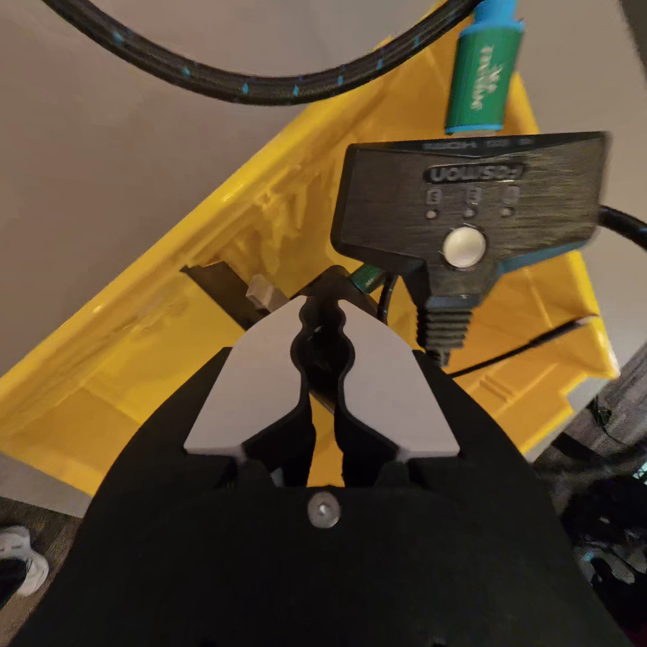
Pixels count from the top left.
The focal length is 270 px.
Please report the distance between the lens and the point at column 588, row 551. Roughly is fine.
1.64 m
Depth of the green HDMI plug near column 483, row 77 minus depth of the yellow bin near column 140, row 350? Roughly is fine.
-0.11 m
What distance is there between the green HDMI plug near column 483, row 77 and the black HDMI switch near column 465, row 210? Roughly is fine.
0.04 m
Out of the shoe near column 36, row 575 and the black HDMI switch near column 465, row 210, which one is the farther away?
the shoe
